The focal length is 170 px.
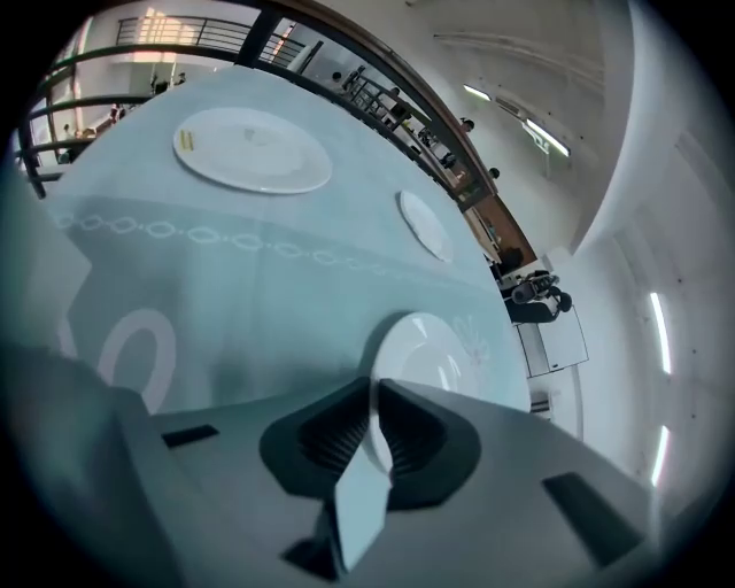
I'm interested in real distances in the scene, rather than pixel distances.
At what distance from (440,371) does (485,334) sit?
8.44 inches

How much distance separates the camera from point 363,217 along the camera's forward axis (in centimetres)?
17.6

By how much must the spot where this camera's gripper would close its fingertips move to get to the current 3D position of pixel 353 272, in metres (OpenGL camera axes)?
(-0.009, 0.068, -0.029)

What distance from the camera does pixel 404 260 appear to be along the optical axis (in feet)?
0.637

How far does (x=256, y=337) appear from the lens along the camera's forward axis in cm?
7.6

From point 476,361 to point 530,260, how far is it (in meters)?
4.801

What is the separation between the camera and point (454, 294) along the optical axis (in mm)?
254

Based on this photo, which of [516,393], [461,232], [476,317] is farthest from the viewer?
[461,232]

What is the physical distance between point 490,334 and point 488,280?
27.1 centimetres

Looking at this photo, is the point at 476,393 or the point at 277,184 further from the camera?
the point at 476,393

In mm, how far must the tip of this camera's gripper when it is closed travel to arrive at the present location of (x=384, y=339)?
30

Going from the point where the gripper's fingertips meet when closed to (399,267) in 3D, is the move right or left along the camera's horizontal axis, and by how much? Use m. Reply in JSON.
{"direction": "right", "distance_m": 0.034}

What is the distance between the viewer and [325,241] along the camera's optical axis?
0.129 metres

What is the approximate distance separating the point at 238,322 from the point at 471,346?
0.896ft

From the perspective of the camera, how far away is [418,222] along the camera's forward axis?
0.872ft

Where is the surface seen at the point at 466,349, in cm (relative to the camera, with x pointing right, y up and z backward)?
(12.9, -8.0, -21.6)

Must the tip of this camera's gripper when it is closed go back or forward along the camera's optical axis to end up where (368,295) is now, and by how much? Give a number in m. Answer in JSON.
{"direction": "forward", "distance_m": 0.030}

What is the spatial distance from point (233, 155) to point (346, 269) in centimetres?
13.3

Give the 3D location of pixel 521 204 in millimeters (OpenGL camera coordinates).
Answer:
(3779, 2203, -3319)

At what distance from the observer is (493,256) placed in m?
1.410

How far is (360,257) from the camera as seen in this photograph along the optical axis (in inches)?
5.81

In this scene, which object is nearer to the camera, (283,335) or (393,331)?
(283,335)

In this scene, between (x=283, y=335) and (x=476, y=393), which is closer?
(x=283, y=335)

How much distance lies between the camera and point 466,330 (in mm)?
239

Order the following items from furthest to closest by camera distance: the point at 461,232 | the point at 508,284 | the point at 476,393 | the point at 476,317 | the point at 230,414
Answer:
the point at 508,284 > the point at 461,232 > the point at 476,317 > the point at 476,393 > the point at 230,414

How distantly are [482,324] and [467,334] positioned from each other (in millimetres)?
101

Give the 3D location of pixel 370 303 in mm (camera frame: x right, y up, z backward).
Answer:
(-2, -9, -134)
